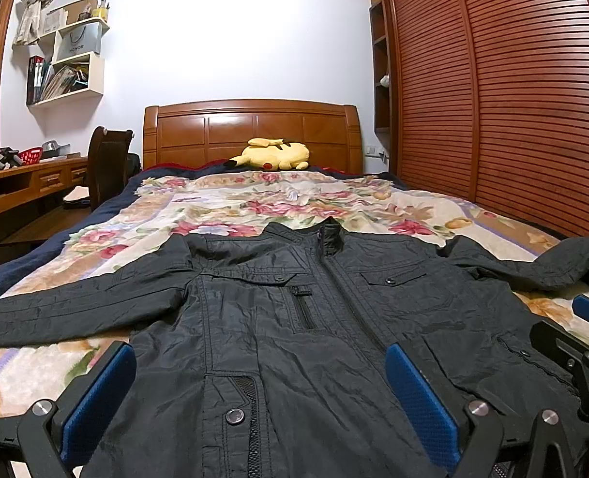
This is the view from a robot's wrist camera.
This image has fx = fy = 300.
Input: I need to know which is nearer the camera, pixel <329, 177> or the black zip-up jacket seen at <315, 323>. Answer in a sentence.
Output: The nearer one is the black zip-up jacket seen at <315, 323>.
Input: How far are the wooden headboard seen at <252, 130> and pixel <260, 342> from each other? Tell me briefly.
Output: Roughly 1.69 metres.
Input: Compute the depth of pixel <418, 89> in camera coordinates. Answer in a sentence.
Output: That's 1.38 metres.
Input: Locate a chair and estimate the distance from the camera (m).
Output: <107, 164>, 1.09 metres
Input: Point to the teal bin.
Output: I don't see any teal bin in this image.
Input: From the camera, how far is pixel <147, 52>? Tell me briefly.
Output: Depth: 1.52 metres.
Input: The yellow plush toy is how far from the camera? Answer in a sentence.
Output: It's 1.61 metres away.
